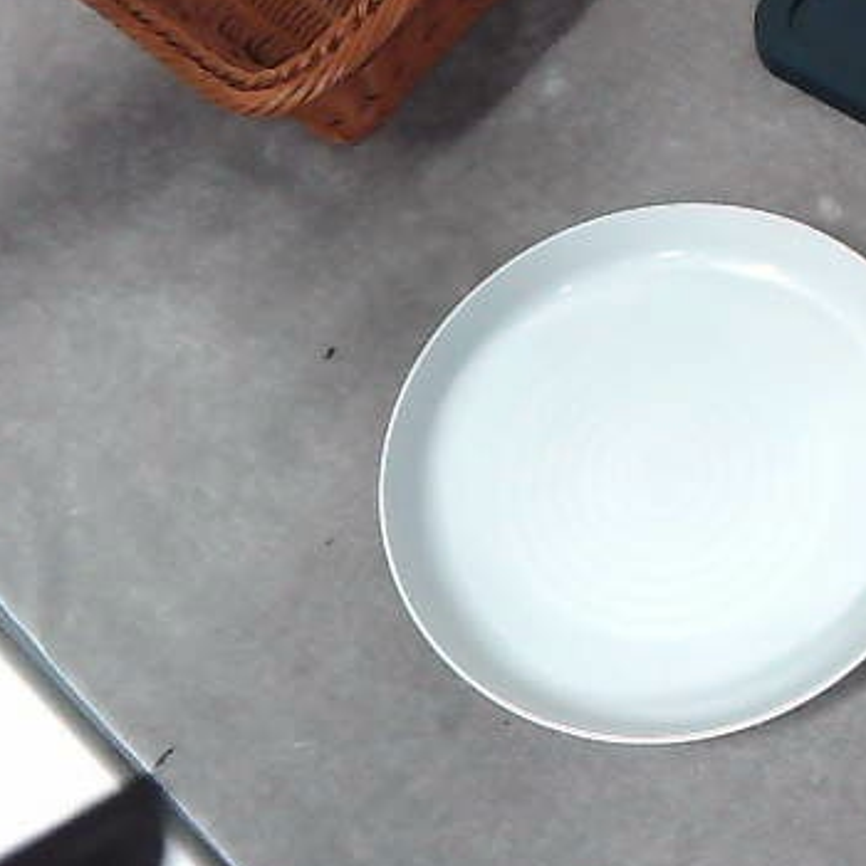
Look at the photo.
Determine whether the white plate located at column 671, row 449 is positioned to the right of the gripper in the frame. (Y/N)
Y

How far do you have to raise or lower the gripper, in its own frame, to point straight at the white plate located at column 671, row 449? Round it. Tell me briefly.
The gripper should go 3 cm down.

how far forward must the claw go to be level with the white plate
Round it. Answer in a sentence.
In the pointing direction, the distance still to close between the jaws and the white plate is 25 cm.

